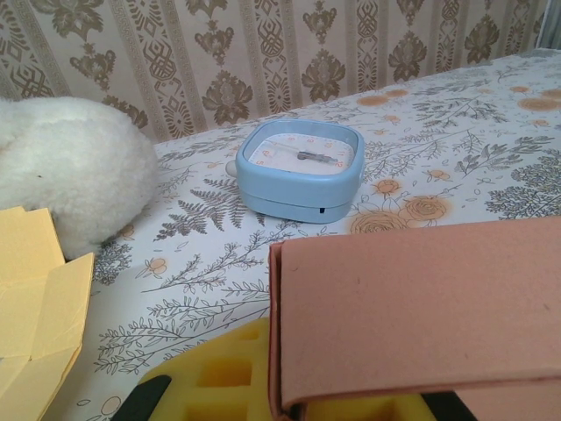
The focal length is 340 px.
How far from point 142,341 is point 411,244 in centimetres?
16.4

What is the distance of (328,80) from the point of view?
492 millimetres

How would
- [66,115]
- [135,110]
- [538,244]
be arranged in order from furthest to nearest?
[135,110], [66,115], [538,244]

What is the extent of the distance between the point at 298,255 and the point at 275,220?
185mm

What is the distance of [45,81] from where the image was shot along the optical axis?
37.8 cm

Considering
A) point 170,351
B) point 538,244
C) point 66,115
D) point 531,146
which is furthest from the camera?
point 531,146

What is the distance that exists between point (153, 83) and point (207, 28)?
9.3 cm

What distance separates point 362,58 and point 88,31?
13.80 inches

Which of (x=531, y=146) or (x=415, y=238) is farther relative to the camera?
(x=531, y=146)

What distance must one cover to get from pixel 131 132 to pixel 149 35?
8.78 inches

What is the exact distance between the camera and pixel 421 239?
0.071 metres

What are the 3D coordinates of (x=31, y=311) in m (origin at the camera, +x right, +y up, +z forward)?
(-0.133, -0.053, 0.177)

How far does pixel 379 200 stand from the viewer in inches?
10.27

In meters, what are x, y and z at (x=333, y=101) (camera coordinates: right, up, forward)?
(0.068, 0.149, 0.463)

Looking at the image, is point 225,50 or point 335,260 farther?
point 225,50

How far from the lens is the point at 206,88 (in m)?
0.441

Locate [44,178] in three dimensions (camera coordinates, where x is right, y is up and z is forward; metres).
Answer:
(-0.137, 0.019, 0.194)

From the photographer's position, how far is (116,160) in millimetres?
215

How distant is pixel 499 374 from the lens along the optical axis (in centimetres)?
4.8

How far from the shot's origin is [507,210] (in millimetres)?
232

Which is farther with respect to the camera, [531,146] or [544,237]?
[531,146]

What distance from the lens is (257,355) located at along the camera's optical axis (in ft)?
0.210

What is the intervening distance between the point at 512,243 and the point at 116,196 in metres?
0.219
